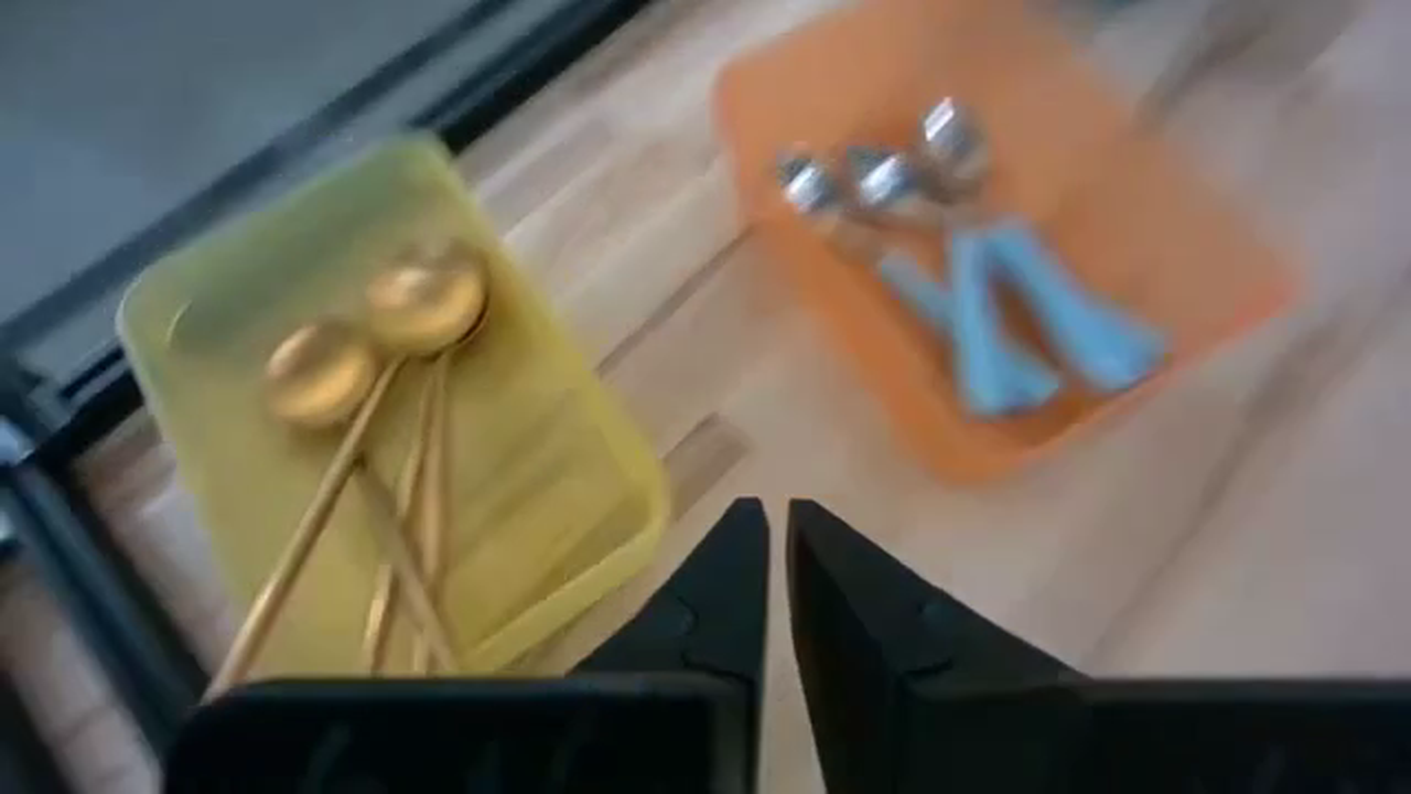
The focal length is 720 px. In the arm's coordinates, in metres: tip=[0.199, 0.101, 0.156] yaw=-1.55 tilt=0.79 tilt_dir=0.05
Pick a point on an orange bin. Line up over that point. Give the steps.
Orange bin: at (834, 89)
Going straight down, the gripper lands at: (756, 649)
Gap right in the image ≈ 0.040 m
Gap up in the image ≈ 0.225 m
Image right, in the arm's axes = (cos(yaw), sin(yaw)) = (cos(-1.55), sin(-1.55)) = (0.021, -1.000)
Image up, in the arm's axes = (-sin(yaw), cos(yaw)) = (1.000, 0.021)
Move = gap right × image right + gap up × image up = 0.040 × (0.021, -1.000) + 0.225 × (1.000, 0.021) = (0.226, -0.035) m
New position = tip + move = (0.199, 0.101) + (0.226, -0.035) = (0.425, 0.066) m
Distance to move = √(0.226² + (-0.035)²) = 0.229 m
Lined up already (within 0.02 m)? 0.229 ≥ 0.02, so no
